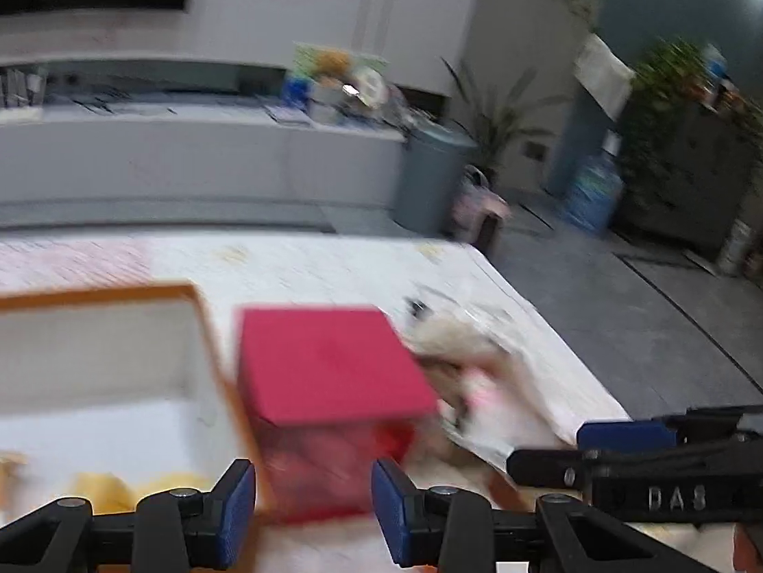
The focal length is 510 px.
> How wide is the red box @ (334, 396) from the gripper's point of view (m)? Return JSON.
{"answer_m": 0.113}
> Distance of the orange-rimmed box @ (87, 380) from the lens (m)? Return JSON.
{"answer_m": 0.390}
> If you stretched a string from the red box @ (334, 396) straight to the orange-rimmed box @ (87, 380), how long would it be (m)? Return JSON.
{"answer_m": 0.217}
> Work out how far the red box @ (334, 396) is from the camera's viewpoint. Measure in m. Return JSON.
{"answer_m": 0.302}
